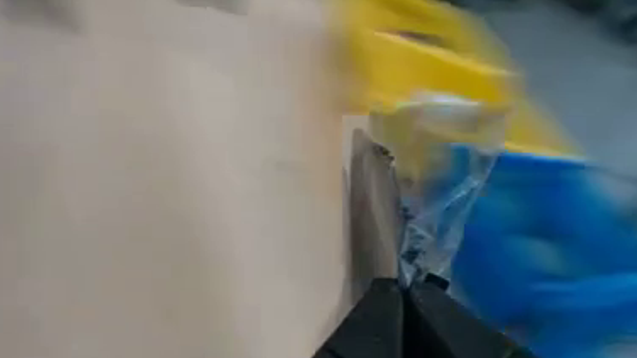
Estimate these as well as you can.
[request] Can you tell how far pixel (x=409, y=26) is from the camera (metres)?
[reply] It's about 0.548 m away.
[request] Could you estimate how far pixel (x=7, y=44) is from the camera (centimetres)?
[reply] About 31.7 cm.
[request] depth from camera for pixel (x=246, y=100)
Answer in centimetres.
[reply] Maybe 38.2 cm.
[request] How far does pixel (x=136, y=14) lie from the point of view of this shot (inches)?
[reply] Looks like 15.7 in.
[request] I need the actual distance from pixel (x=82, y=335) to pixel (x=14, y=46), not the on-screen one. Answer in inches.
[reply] Roughly 7.5 in.
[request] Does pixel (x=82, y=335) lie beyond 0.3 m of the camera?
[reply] no
